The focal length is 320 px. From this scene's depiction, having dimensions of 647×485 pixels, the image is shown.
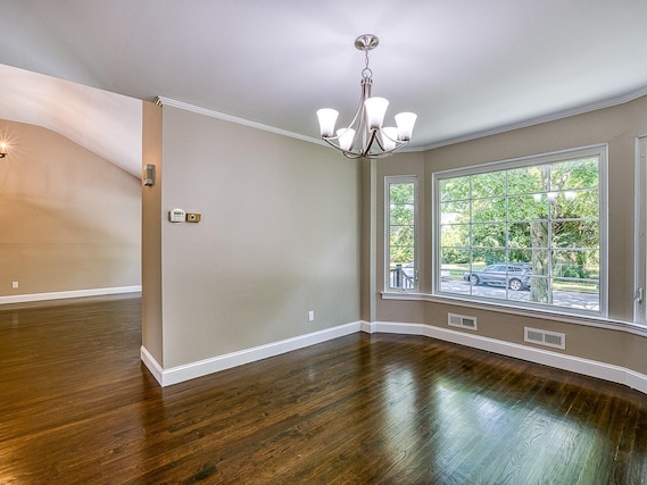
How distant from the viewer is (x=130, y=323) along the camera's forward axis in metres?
5.20

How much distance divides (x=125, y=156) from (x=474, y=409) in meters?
7.17

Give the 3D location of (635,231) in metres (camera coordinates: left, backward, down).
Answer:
(-2.81, -2.84, -0.10)

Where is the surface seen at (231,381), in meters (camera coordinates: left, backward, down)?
(0.87, -3.08, 1.32)

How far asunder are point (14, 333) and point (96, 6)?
4836 millimetres

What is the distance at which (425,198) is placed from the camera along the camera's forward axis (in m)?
4.42

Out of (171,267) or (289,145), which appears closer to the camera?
(171,267)

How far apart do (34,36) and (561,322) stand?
5.00 meters

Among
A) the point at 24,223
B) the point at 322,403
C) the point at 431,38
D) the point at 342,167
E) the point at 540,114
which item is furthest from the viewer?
the point at 24,223

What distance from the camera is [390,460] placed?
1.94m

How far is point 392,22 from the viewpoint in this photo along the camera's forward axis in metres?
1.90

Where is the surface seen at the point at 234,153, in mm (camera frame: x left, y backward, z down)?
(936, -3430, -939)

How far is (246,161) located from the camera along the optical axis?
352 cm

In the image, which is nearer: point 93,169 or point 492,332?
point 492,332

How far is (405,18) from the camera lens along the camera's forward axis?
1866mm

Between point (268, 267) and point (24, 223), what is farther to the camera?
point (24, 223)

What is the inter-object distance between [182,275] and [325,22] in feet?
7.93

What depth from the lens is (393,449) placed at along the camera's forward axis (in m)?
2.04

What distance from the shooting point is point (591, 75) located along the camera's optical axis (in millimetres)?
2504

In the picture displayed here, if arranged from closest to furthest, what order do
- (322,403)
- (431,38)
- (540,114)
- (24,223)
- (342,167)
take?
(431,38) < (322,403) < (540,114) < (342,167) < (24,223)

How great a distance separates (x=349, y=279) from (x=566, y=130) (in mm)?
3017

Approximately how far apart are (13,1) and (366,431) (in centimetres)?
335

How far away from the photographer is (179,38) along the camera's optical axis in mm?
2086
